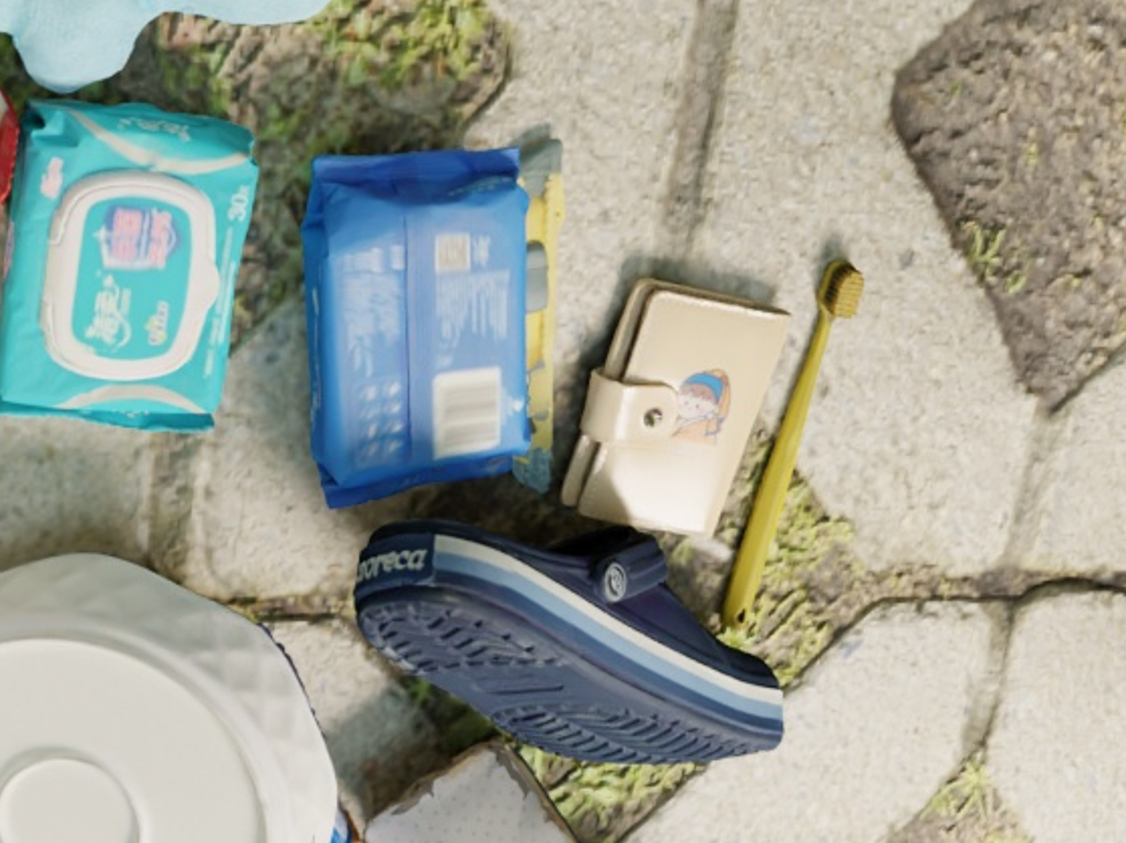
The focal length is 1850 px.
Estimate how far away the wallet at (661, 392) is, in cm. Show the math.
Edges: (712, 292), (624, 524)
True span parallel to the image plane: about 11.4 cm
Span in the image = sqrt((712 - 624)^2 + (524 - 292)^2) = 248 px
Depth = focal length * true span / span in the image = 1850 * 11.4 / 248 = 85.0 cm
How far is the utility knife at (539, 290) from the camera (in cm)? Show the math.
Edges: (539, 132), (535, 491)
True span parallel to the image plane: about 15.9 cm
Span in the image = sqrt((539 - 535)^2 + (491 - 132)^2) = 359 px
Depth = focal length * true span / span in the image = 1850 * 15.9 / 359 = 81.9 cm
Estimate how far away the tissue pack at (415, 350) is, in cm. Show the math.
Edges: (415, 151), (428, 482)
True span parallel to the image plane: about 13.9 cm
Span in the image = sqrt((428 - 415)^2 + (482 - 151)^2) = 331 px
Depth = focal length * true span / span in the image = 1850 * 13.9 / 331 = 77.7 cm
